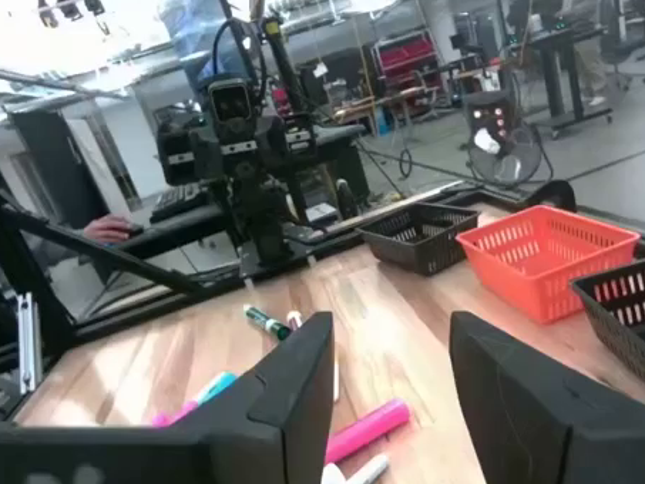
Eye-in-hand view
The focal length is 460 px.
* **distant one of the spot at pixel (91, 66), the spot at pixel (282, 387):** the spot at pixel (91, 66)
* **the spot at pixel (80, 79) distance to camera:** 427.1 cm
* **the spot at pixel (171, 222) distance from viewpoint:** 116.6 cm
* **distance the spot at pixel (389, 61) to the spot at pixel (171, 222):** 395.2 cm
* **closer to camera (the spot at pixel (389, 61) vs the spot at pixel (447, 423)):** the spot at pixel (447, 423)
